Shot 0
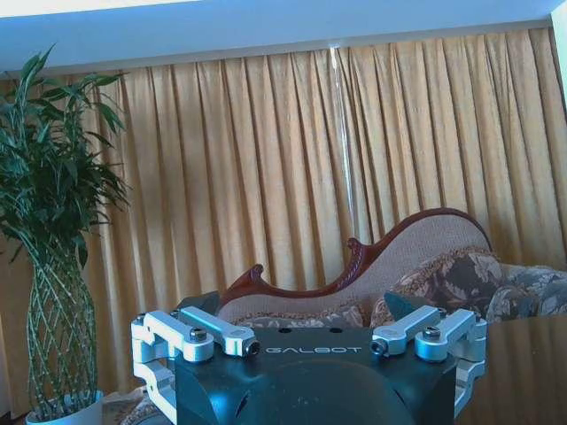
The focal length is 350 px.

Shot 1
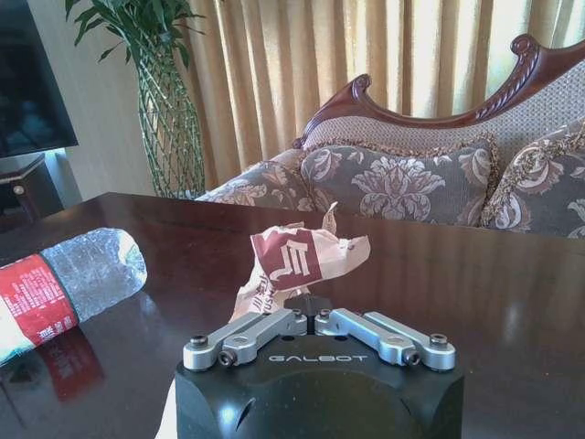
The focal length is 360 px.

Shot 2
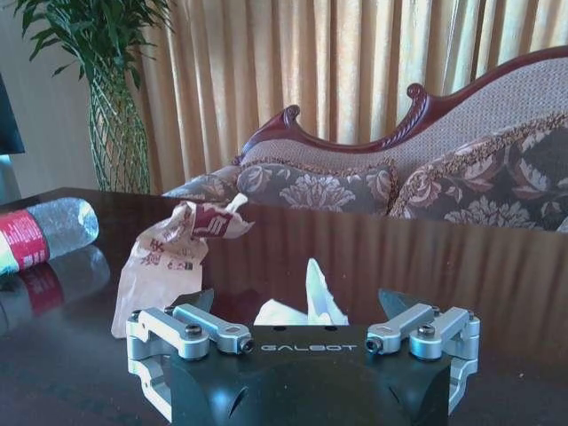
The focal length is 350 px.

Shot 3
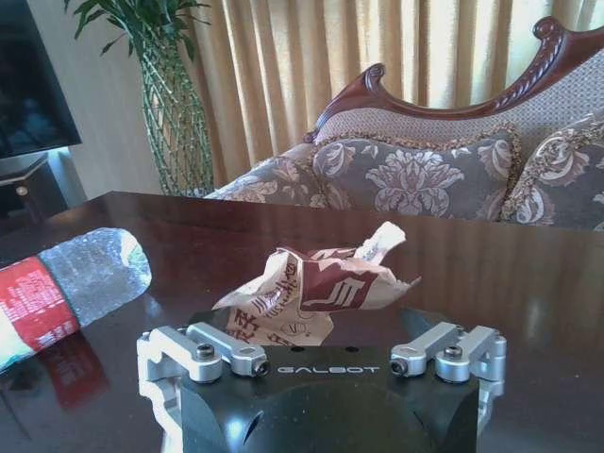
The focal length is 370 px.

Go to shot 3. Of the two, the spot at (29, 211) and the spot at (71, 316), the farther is the spot at (29, 211).
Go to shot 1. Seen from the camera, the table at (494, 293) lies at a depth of 0.9 feet.
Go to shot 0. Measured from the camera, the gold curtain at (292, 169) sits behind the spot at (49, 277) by 2.6 feet.
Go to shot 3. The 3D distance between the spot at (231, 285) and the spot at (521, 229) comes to 0.9 feet.
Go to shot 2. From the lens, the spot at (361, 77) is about 6.6 feet away.
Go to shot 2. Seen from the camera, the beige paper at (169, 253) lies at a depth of 1.1 feet.
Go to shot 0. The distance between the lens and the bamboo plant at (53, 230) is 5.7 feet.
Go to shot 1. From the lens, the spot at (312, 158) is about 4.6 feet away.
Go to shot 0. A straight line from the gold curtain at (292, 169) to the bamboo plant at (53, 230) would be 5.0 feet long.
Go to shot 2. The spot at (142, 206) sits 1.9 feet from the camera.
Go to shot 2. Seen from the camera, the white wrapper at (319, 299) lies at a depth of 0.8 feet.
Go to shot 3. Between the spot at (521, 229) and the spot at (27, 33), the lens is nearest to the spot at (521, 229).
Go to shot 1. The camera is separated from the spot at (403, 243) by 1.1 feet.
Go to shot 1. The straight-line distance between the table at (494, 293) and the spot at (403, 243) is 0.3 feet.
